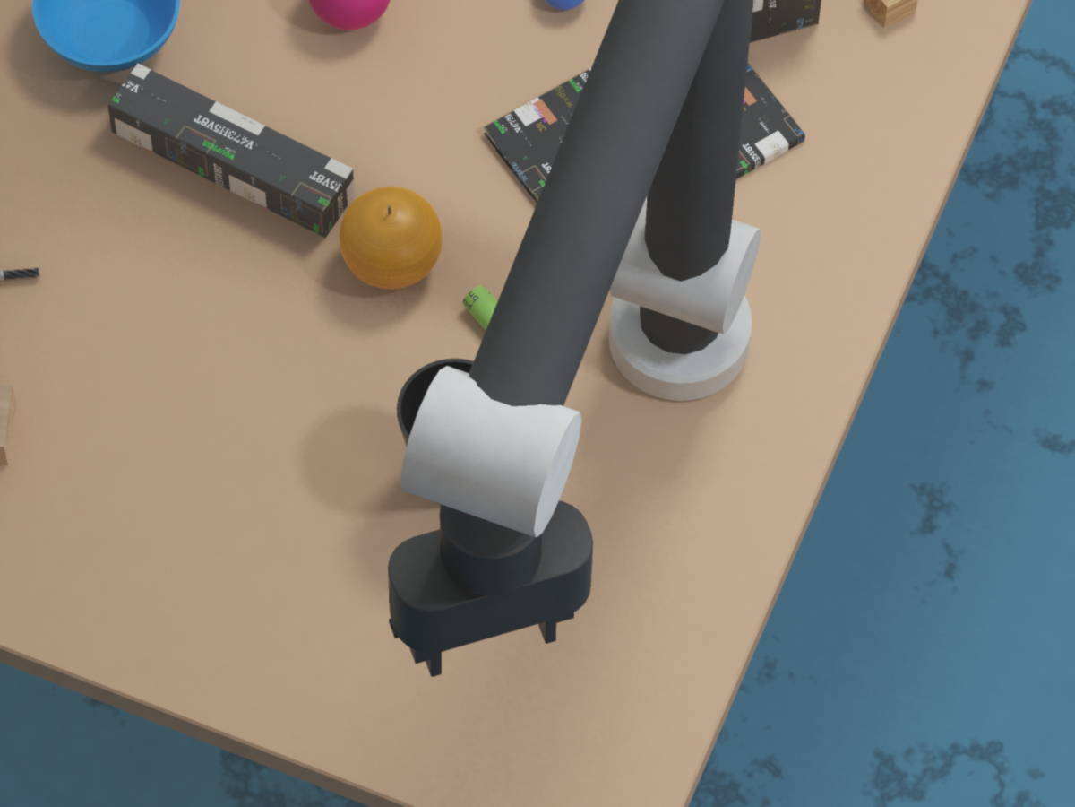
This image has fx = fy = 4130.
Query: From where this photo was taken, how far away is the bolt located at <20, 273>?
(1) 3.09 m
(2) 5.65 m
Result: 1
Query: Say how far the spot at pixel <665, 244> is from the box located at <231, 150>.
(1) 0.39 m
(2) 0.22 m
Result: 1
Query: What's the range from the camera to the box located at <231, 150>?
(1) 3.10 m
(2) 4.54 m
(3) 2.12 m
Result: 1
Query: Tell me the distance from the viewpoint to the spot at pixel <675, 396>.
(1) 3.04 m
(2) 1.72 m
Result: 1
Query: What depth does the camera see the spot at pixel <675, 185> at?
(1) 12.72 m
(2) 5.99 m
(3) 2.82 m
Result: 3
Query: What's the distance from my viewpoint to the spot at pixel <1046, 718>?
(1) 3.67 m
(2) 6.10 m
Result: 1
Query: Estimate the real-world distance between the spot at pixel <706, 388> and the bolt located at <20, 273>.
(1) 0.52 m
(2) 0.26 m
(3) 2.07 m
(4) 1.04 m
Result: 1
